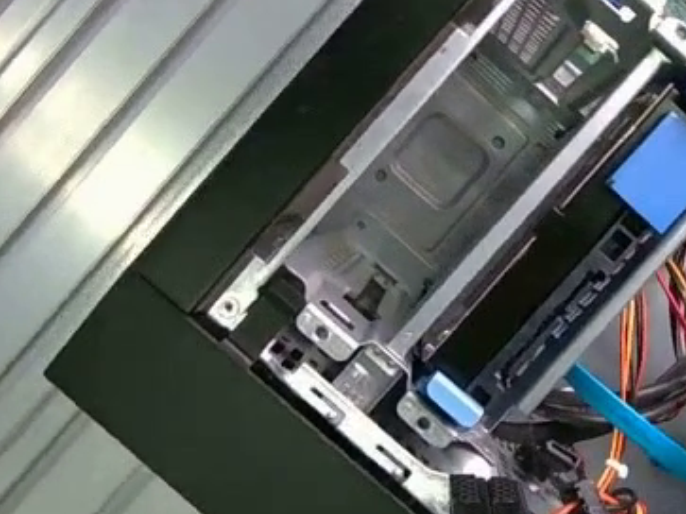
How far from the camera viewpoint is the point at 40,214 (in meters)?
0.38

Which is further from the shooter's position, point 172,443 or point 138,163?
point 138,163

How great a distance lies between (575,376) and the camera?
0.786 ft

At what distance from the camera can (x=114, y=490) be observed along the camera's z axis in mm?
382

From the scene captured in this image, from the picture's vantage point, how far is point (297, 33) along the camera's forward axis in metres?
0.35

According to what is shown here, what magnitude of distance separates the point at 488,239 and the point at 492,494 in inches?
2.86

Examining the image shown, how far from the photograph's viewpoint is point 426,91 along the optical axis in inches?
7.17

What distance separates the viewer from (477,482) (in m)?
0.15

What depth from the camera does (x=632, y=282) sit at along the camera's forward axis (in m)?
0.20

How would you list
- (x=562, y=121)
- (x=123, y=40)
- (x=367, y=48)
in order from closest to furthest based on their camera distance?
(x=367, y=48) → (x=562, y=121) → (x=123, y=40)

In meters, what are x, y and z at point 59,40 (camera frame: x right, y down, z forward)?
(-0.133, -0.103, 0.368)

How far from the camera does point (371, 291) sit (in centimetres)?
28.0

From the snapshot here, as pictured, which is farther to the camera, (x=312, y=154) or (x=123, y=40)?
(x=123, y=40)

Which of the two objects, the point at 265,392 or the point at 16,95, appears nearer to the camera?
the point at 265,392

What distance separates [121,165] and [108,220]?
2.7cm

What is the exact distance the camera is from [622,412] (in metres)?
0.23

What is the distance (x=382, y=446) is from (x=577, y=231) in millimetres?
75

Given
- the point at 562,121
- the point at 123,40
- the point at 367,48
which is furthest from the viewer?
the point at 123,40

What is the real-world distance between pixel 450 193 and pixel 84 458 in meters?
0.22

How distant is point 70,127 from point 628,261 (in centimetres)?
27.6

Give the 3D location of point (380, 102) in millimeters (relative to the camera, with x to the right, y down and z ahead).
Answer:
(9, -37, 179)

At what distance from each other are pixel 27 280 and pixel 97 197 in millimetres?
53

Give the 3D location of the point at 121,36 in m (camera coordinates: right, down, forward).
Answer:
(-0.104, -0.105, 0.364)
